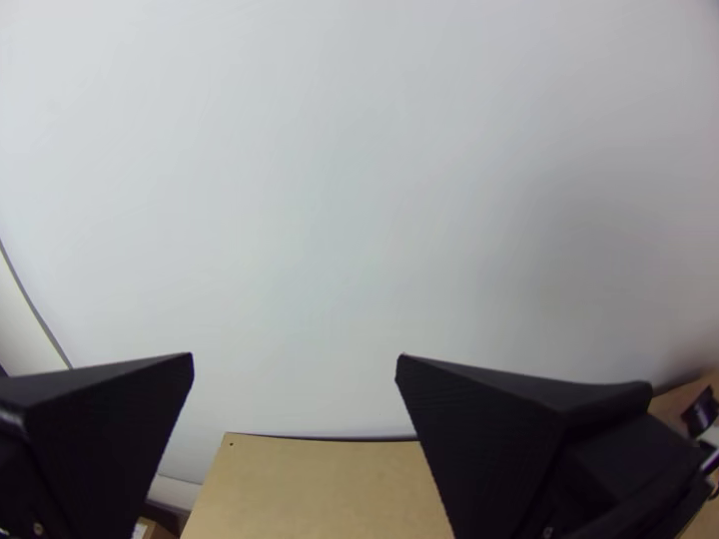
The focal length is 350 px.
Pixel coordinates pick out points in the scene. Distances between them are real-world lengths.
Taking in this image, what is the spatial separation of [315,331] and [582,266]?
1.253ft

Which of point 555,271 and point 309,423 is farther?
point 309,423

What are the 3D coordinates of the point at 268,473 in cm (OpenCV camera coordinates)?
(-14.4, 35.7, 50.9)

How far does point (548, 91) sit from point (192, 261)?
1.579ft

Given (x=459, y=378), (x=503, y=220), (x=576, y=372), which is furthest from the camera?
(x=576, y=372)

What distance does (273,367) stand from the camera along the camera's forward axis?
0.50 meters

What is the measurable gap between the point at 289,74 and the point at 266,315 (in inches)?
12.05

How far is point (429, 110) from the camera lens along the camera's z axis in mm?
319

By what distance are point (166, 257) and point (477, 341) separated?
0.45m

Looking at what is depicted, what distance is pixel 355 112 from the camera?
323 millimetres

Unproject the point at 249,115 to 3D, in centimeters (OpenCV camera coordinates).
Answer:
(-11.0, -16.4, 32.5)

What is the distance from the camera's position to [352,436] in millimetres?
582

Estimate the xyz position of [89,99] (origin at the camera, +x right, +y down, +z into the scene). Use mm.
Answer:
(-336, -229, 304)

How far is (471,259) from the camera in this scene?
0.40 metres

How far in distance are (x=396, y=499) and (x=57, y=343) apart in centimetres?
78.3

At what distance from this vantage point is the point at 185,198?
372 millimetres

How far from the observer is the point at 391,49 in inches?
11.40

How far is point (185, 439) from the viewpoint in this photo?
0.65 metres

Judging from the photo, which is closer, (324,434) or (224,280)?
(224,280)

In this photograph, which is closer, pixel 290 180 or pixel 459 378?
pixel 459 378

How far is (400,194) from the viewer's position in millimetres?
365

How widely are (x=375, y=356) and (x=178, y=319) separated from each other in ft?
0.98

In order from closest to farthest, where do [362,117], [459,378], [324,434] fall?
[459,378] → [362,117] → [324,434]
